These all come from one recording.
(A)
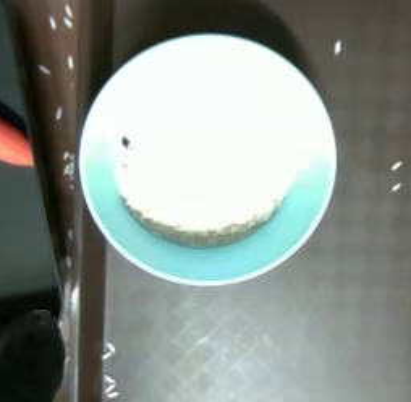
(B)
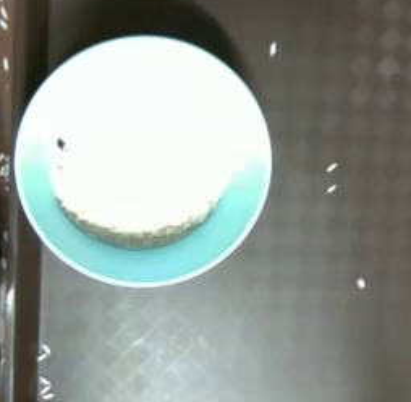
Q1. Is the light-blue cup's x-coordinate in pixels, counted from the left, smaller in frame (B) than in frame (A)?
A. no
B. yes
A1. B

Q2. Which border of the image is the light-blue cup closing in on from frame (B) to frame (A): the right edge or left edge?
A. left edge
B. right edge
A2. B

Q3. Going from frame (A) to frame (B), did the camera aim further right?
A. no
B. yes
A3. B

